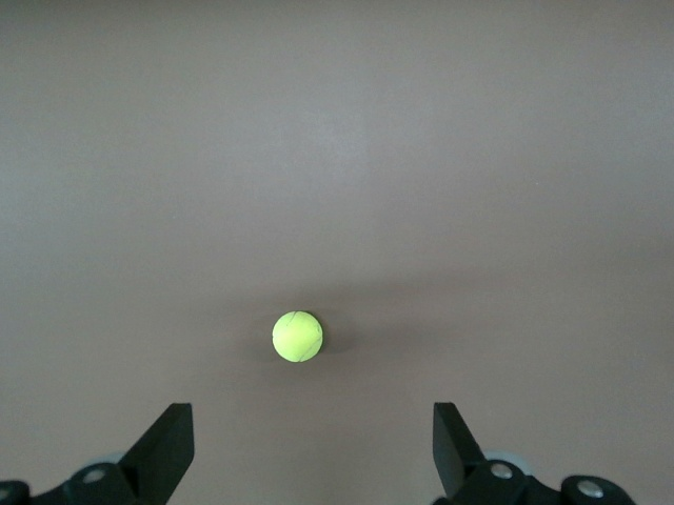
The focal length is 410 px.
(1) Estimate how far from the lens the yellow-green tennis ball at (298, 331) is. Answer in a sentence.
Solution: The yellow-green tennis ball at (298, 331) sits about 51.2 cm away.
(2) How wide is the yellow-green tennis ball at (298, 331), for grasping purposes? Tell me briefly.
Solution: About 6.3 cm, judging by the image.
